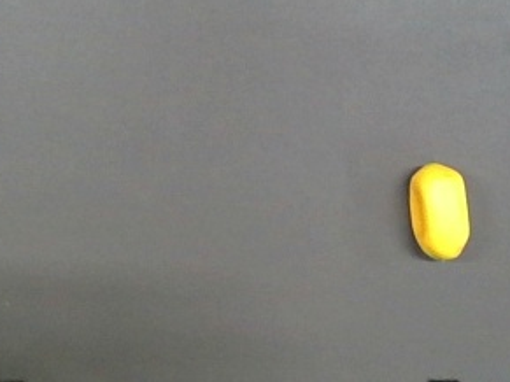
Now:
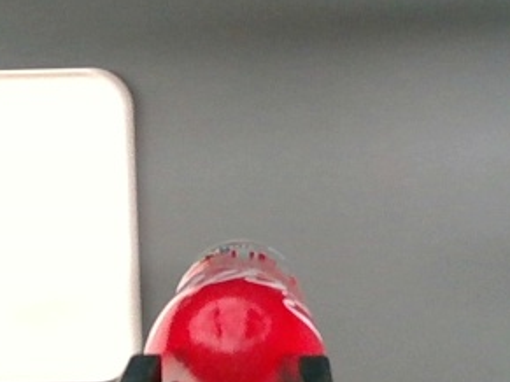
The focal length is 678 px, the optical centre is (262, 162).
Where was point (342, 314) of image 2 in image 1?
[159, 123]
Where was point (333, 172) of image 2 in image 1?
out of view
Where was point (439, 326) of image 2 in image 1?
[253, 147]
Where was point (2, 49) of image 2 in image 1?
out of view
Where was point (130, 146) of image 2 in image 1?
out of view
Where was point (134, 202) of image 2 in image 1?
out of view
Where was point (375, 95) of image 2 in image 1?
out of view
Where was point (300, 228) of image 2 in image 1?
[126, 33]
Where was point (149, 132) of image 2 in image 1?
out of view
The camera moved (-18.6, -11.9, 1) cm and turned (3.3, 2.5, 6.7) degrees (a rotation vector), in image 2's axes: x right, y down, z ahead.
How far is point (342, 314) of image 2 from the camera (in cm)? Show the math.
In image 1: (159, 123)
Lens distortion: small
Without the rotation = (159, 123) rotated by (-3.3, -2.5, -6.7) degrees = (127, 176)
Shift in x = 127 - 342 = -215 px
Pixels from centre = 127 - 262 = -135 px
Depth = (focal length * move right - pixels from centre * move ahead) / shift = (678 * (-18.6) - (-135) * 1) / (-215) = (-12610.8 - (-135)) / (-215) = -12475.8 / (-215) = 58.0 cm
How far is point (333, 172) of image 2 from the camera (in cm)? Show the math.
In image 1: out of view, so can't triangulate
Depth ~ 57.4 cm
